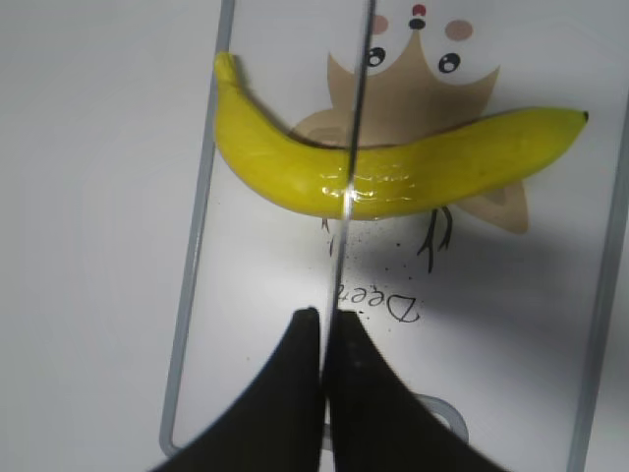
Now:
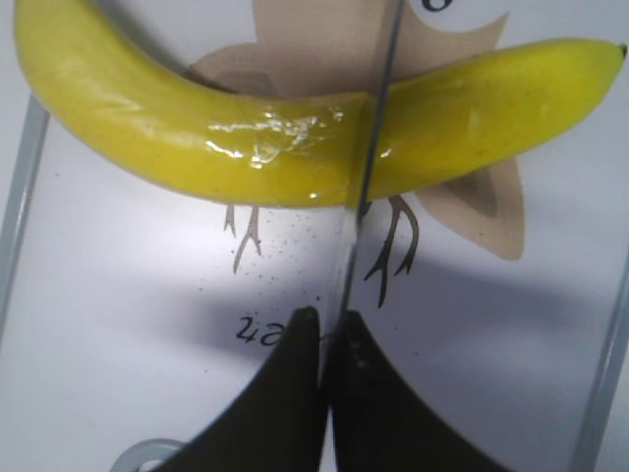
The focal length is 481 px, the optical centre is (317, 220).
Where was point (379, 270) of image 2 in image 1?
[427, 248]
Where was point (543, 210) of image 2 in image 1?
[540, 197]
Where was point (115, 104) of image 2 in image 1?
[257, 159]
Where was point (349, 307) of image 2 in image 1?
[408, 274]
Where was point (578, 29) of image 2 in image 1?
[552, 70]
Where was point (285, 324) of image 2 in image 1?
[366, 288]
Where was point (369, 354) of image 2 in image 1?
on the gripper
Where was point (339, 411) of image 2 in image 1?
on the gripper
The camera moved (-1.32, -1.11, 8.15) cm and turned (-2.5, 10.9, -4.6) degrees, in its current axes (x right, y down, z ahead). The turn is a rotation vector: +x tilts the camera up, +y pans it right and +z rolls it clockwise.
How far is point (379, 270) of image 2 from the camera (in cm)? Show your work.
In image 1: (427, 248)
Lens distortion: small
With the camera's turn undone = (427, 248) rotated by (2.5, -10.9, 4.6) degrees = (332, 231)
Disparity in x = 332 - 379 = -47 px
Pixels from centre = 332 - 317 = 15 px
Depth = (focal length * move right - pixels from centre * move ahead) / disparity = (481 * (-1.32) - 15 * 8.15) / (-47) = (-634.92 - 122.25) / (-47) = -757.17 / (-47) = 16.1 cm
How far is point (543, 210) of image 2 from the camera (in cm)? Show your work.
In image 1: (540, 197)
Lens distortion: small
With the camera's turn undone = (540, 197) rotated by (2.5, -10.9, 4.6) degrees = (439, 191)
Disparity in x = 439 - 543 = -104 px
Pixels from centre = 439 - 317 = 122 px
Depth = (focal length * move right - pixels from centre * move ahead) / disparity = (481 * (-1.32) - 122 * 8.15) / (-104) = (-634.92 - 994.3) / (-104) = -1629.22 / (-104) = 15.7 cm
